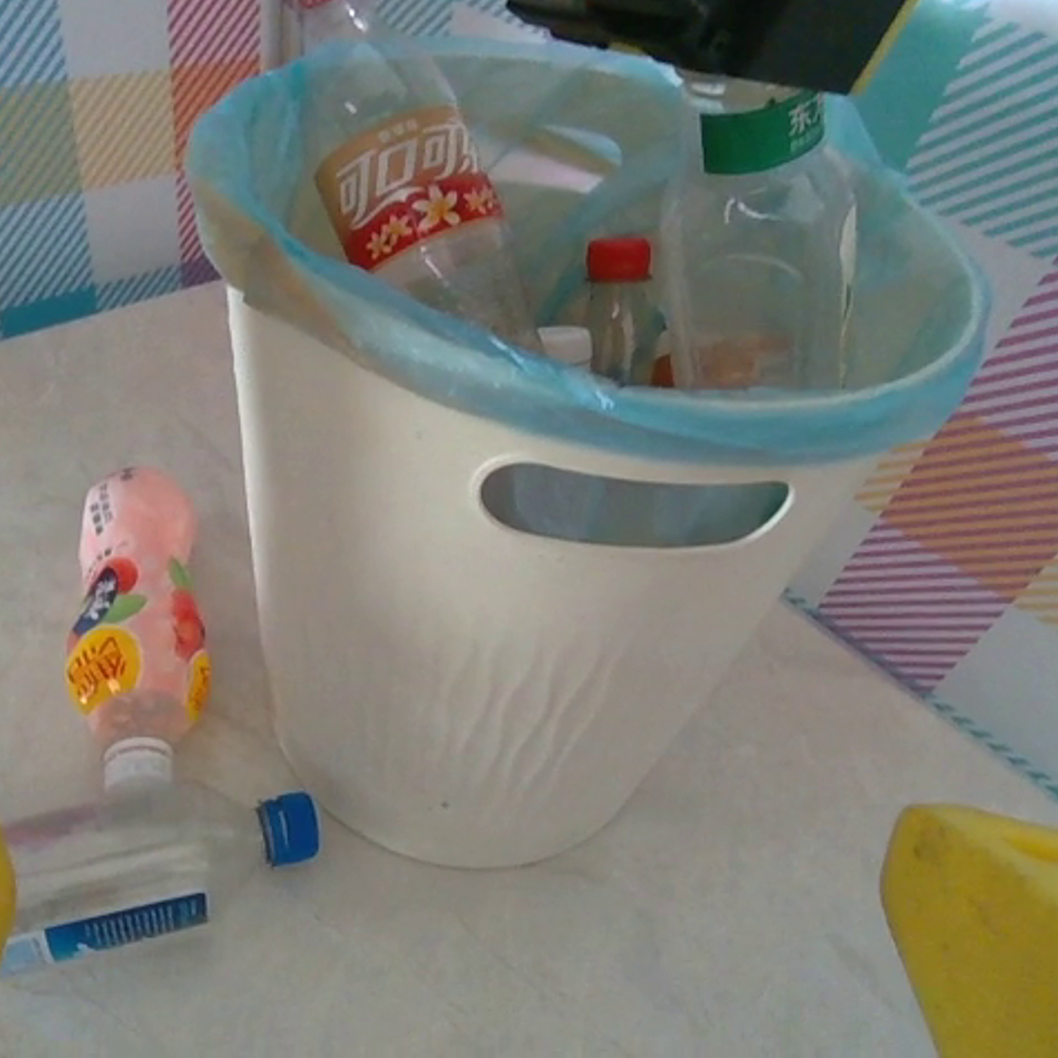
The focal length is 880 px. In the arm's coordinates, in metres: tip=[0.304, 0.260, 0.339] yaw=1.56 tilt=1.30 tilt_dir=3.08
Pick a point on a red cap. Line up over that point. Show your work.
Red cap: at (618, 261)
Spot straight below the gripper: below the picture
Error right in the picture ≈ 0.099 m
Error up in the picture ≈ 0.347 m
Picture right, in the arm's axes = (cos(yaw), sin(yaw)) = (cos(1.56), sin(1.56)) = (0.011, 1.000)
Picture up, in the arm's axes = (-sin(yaw), cos(yaw)) = (-1.000, 0.011)
Move = error right * picture right + error up * picture up = 0.099 * (0.011, 1.000) + 0.347 * (-1.000, 0.011) = (-0.346, 0.103) m
Target = tip + move = (0.304, 0.260) + (-0.346, 0.103) = (-0.042, 0.363) m
Length of the move = sqrt((-0.346)^2 + 0.103^2) = 0.361 m
Already lined up (within 0.02 m)? 0.361 >= 0.02, so no
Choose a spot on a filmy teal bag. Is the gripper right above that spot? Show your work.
Filmy teal bag: at (399, 324)
Spot straight below the gripper: below the picture
Error right in the picture ≈ -0.008 m
Error up in the picture ≈ 0.149 m
Picture right, in the arm's axes = (cos(yaw), sin(yaw)) = (cos(1.56), sin(1.56)) = (0.011, 1.000)
Picture up, in the arm's axes = (-sin(yaw), cos(yaw)) = (-1.000, 0.011)
Move = error right * picture right + error up * picture up = -0.008 * (0.011, 1.000) + 0.149 * (-1.000, 0.011) = (-0.149, -0.006) m
Target = tip + move = (0.304, 0.260) + (-0.149, -0.006) = (0.155, 0.254) m
Length of the move = sqrt((-0.149)^2 + (-0.006)^2) = 0.149 m
Lined up (within 0.02 m)? 0.149 >= 0.02, so no
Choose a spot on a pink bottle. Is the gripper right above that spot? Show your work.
Pink bottle: at (136, 635)
Spot straight below the gripper: below the picture
Error right in the picture ≈ -0.105 m
Error up in the picture ≈ 0.231 m
Picture right, in the arm's axes = (cos(yaw), sin(yaw)) = (cos(1.56), sin(1.56)) = (0.011, 1.000)
Picture up, in the arm's axes = (-sin(yaw), cos(yaw)) = (-1.000, 0.011)
Move = error right * picture right + error up * picture up = -0.105 * (0.011, 1.000) + 0.231 * (-1.000, 0.011) = (-0.232, -0.102) m
Target = tip + move = (0.304, 0.260) + (-0.232, -0.102) = (0.072, 0.158) m
Length of the move = sqrt((-0.232)^2 + (-0.102)^2) = 0.253 m
Lined up (within 0.02 m)? 0.253 >= 0.02, so no
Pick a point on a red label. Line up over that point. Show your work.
Red label: at (410, 190)
Spot straight below the gripper: below the picture
Error right in the picture ≈ -0.006 m
Error up in the picture ≈ 0.264 m
Picture right, in the arm's axes = (cos(yaw), sin(yaw)) = (cos(1.56), sin(1.56)) = (0.011, 1.000)
Picture up, in the arm's axes = (-sin(yaw), cos(yaw)) = (-1.000, 0.011)
Move = error right * picture right + error up * picture up = -0.006 * (0.011, 1.000) + 0.264 * (-1.000, 0.011) = (-0.264, -0.003) m
Target = tip + move = (0.304, 0.260) + (-0.264, -0.003) = (0.040, 0.257) m
Length of the move = sqrt((-0.264)^2 + (-0.003)^2) = 0.264 m
Already lined up (within 0.02 m)? 0.264 >= 0.02, so no
